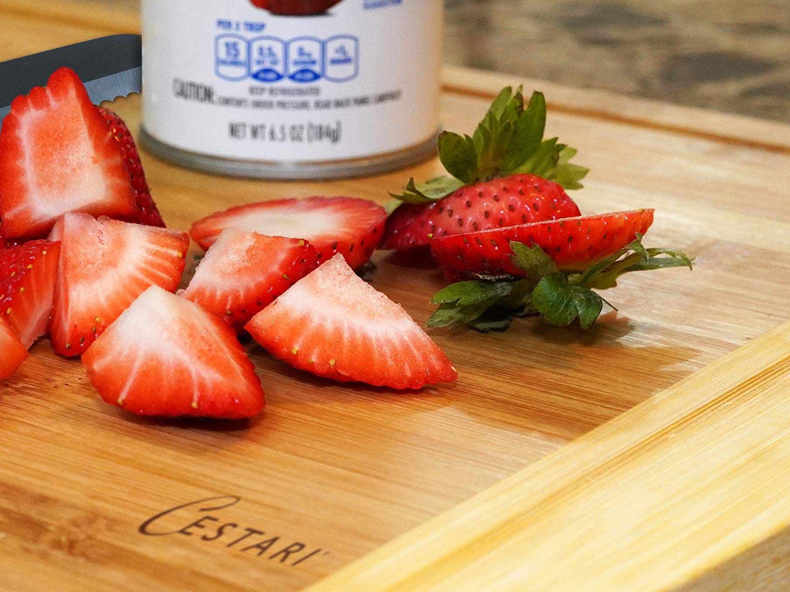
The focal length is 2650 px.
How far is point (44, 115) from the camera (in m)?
0.460
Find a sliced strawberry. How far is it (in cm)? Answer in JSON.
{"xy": [544, 235], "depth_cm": 43.4}
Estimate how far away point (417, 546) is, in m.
0.370
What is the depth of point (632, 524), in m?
0.375
